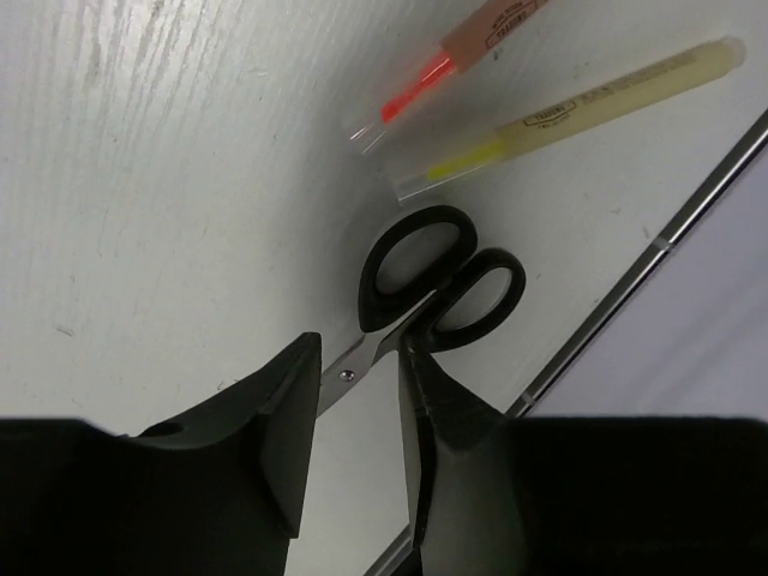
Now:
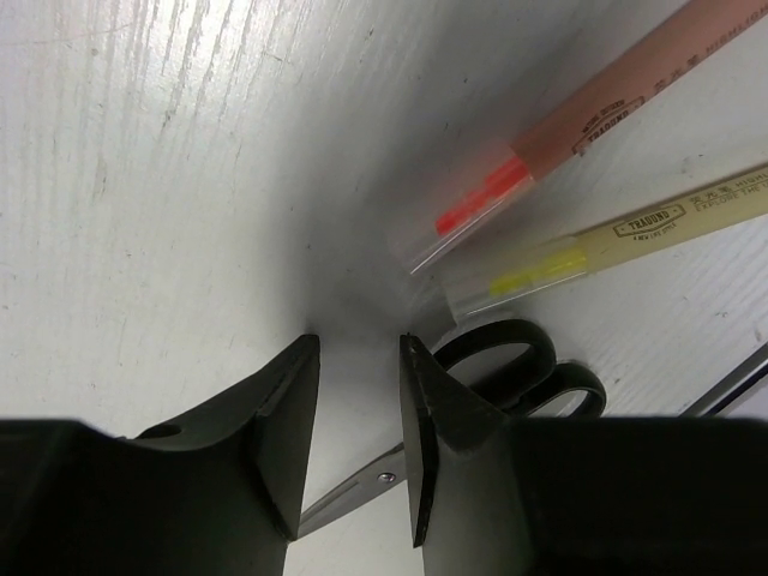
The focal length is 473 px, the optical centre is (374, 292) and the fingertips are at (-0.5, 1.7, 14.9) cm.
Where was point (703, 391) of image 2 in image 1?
[606, 291]
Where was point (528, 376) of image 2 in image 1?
[457, 256]
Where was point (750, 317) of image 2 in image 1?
[638, 216]
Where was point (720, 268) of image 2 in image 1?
[610, 165]
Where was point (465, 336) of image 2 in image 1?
[406, 219]
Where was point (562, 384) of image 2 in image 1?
[487, 263]
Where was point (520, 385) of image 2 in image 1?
[451, 265]
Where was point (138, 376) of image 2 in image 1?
[116, 266]
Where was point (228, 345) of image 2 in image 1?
[202, 234]
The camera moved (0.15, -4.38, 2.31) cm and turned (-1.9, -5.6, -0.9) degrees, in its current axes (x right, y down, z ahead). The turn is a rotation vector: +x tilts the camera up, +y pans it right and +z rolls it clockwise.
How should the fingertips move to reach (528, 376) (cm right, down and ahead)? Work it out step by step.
In image 1: (457, 256)
Lens distortion: small
Without the rotation = (457, 256) rotated by (1.9, 5.6, 0.9) degrees = (507, 241)
Parallax in y = 241 - 376 = -135 px
Pixels from centre = 241 - 292 = -51 px
Depth = (focal length * move down - pixels from centre * move ahead) / parallax = (473 * (-4.38) - (-51) * 2.31) / (-135) = (-2071.74 - (-117.81)) / (-135) = -1953.93 / (-135) = 14.5 cm
Right of the camera = (x - centre x) * depth / focal length = (528 - 374) * 14.5 / 473 = 4.7 cm
Down from the camera = (y - centre y) * depth / focal length = (376 - 292) * 14.5 / 473 = 2.6 cm
From the fingertips = (right, down, depth) - fingertips = (4.7, 2.6, 14.5) - (-0.5, 1.7, 14.9) = (5.2, 0.9, -0.4) cm
Would the fingertips close on that exact spot? no
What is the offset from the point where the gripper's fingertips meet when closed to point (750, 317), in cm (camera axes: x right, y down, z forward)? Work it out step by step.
In image 1: (638, 216)
Lens distortion: small
Without the rotation = (638, 216) rotated by (1.9, 5.6, 0.9) degrees = (706, 199)
Parallax in y = 199 - 317 = -118 px
Pixels from centre = 199 - 292 = -93 px
Depth = (focal length * move down - pixels from centre * move ahead) / parallax = (473 * (-4.38) - (-93) * 2.31) / (-118) = (-2071.74 - (-214.83)) / (-118) = -1856.91 / (-118) = 15.7 cm
Right of the camera: about 12.7 cm
Down from the camera: about 0.8 cm
From the fingertips = (right, down, depth) - fingertips = (12.7, 0.8, 15.7) - (-0.5, 1.7, 14.9) = (13.2, -0.9, 0.8) cm
Would the fingertips close on that exact spot? no
